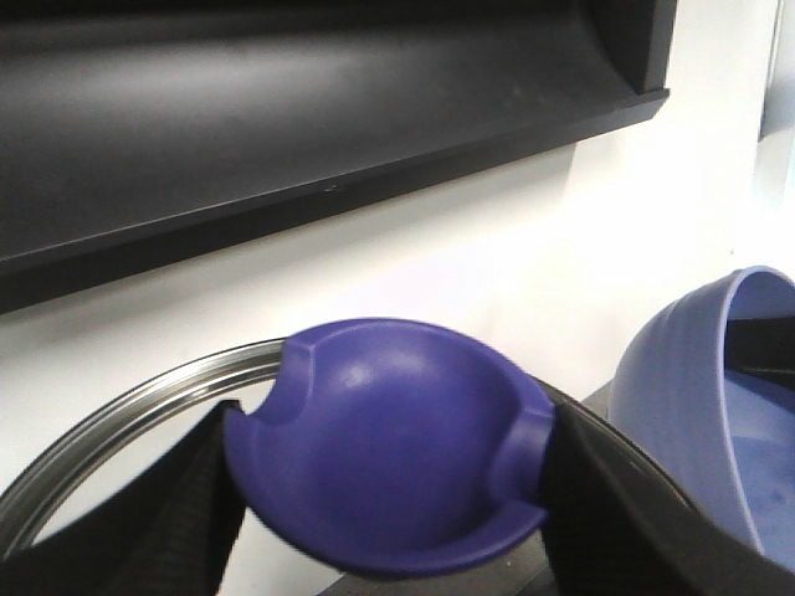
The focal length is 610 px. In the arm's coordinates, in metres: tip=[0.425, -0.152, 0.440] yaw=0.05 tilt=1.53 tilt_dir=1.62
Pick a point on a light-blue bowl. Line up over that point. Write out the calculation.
Light-blue bowl: pixel (716, 425)
Where the gripper would land: (396, 447)
Error right in the picture ≈ 0.102 m
Error up in the picture ≈ 0.075 m
Picture right, in the arm's axes = (cos(yaw), sin(yaw)) = (cos(0.05), sin(0.05)) = (0.999, 0.050)
Picture up, in the arm's axes = (-sin(yaw), cos(yaw)) = (-0.050, 0.999)
Move = error right × picture right + error up × picture up = 0.102 × (0.999, 0.050) + 0.075 × (-0.050, 0.999) = (0.098, 0.080) m
Target = tip + move = (0.425, -0.152) + (0.098, 0.080) = (0.523, -0.072) m
Length of the move = √(0.098² + 0.080²) = 0.127 m
Lined up already (within 0.02 m)? 0.127 ≥ 0.02, so no
